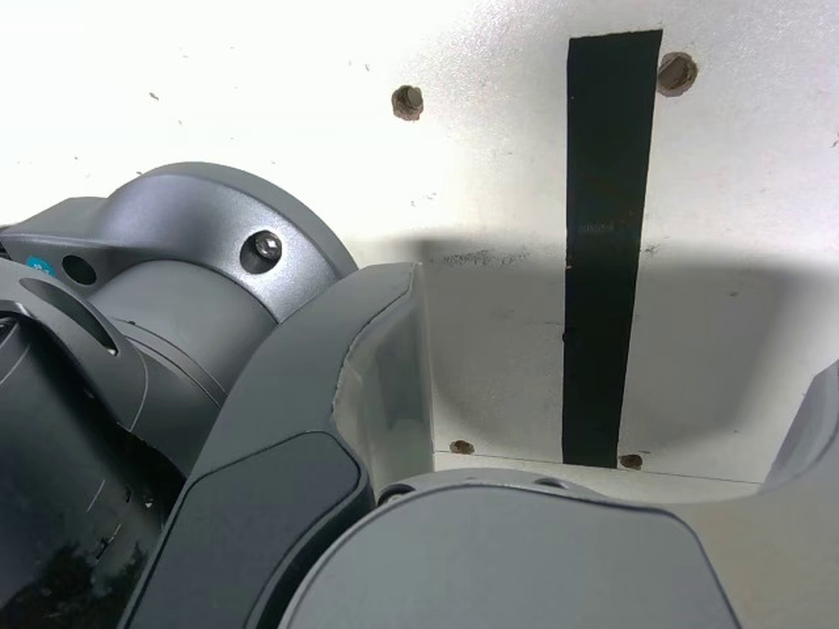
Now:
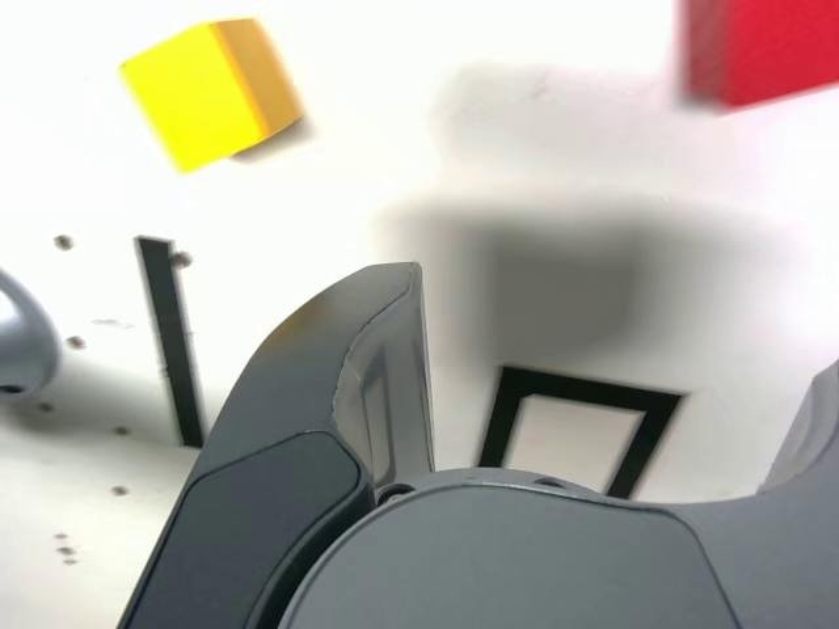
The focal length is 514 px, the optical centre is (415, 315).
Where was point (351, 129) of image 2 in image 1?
out of view
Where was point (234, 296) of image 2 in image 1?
[786, 143]
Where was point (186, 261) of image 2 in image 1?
[686, 77]
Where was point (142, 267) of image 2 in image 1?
[571, 120]
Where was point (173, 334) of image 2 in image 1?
[606, 261]
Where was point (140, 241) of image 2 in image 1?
[582, 54]
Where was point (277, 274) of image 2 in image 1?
out of view
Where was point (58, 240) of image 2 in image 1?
[398, 100]
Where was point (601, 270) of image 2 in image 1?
out of view
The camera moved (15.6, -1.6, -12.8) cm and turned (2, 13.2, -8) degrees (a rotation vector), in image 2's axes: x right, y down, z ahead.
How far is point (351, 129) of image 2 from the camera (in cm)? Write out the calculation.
Same point in image 1: out of view, so can't triangulate
Depth by eye ≈ 21.3 cm
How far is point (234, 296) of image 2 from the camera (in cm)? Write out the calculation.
Same point in image 1: (786, 143)
Lens distortion: small
Corrected for the turn = (786, 143) rotated by (-2, -13.2, 8) degrees = (643, 221)
Disparity in x = 643 - 234 = 409 px
Pixels from centre = 643 - 415 = 228 px
Depth = (focal length · move right - pixels from centre · move ahead) / disparity = (514 · 15.6 - 228 · (-12.8)) / 409 = (8018.4 - (-2918.4)) / 409 = 10936.8 / 409 = 26.7 cm
